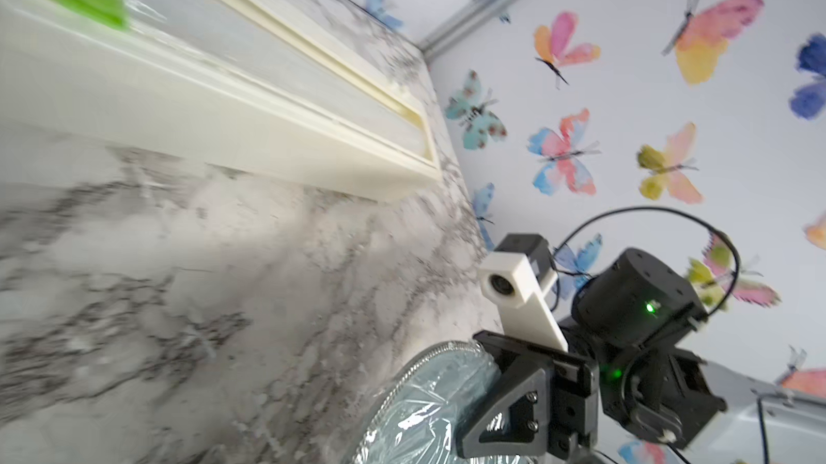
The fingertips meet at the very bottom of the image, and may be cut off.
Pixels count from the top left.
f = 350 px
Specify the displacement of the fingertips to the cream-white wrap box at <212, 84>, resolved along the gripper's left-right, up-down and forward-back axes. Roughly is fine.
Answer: 9 centimeters to the left / 9 centimeters up / 13 centimeters forward.
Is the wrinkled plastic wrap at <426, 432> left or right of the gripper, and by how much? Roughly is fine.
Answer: 2 centimeters to the right.
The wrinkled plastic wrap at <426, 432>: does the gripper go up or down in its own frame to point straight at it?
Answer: Down.
